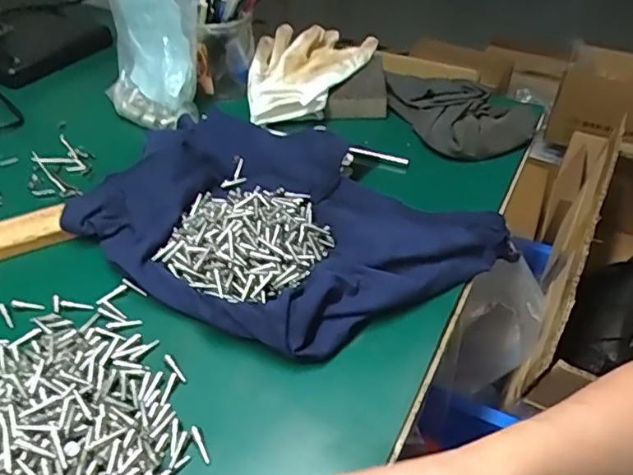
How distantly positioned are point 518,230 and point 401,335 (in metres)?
1.058

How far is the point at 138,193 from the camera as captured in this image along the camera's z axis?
47.6cm

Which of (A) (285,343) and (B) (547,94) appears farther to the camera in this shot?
(B) (547,94)

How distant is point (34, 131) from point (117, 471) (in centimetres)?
42.2

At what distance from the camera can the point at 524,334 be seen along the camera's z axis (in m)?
0.599

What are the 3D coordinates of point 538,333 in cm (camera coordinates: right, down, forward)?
(23.3, 10.0, 57.7)

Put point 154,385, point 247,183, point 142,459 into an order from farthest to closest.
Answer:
point 247,183
point 154,385
point 142,459

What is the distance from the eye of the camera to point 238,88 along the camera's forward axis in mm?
649

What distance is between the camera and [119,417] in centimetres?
34.4

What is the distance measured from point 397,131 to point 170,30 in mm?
268

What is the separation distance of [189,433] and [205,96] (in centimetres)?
42.1

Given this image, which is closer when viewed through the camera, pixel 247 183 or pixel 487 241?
pixel 487 241

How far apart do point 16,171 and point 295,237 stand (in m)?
0.306

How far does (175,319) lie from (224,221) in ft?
0.283

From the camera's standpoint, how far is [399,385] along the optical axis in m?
0.357

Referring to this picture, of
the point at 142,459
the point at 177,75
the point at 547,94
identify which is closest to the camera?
the point at 142,459

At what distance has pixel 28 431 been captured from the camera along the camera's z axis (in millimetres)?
323

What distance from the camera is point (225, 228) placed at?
0.435 m

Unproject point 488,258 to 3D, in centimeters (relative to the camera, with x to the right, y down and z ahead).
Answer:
(13.9, 1.7, 44.4)

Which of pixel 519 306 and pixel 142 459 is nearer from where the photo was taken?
pixel 142 459

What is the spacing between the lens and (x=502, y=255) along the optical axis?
485mm

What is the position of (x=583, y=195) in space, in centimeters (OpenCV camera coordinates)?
(30.4, -4.7, 62.6)

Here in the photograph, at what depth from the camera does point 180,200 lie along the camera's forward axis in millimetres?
472
